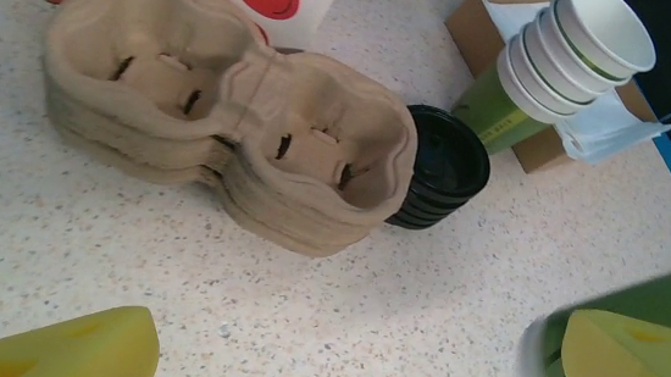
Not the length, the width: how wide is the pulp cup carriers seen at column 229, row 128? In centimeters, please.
Approx. 9.9 centimeters.
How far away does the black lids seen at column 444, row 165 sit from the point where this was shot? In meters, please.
Approx. 0.393 meters.
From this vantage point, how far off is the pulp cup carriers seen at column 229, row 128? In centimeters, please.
Approx. 25.6 centimeters.
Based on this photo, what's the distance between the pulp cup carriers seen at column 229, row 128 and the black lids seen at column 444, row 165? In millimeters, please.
Approx. 199 millimeters.
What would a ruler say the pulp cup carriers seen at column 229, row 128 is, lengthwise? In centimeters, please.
Approx. 21.0 centimeters.
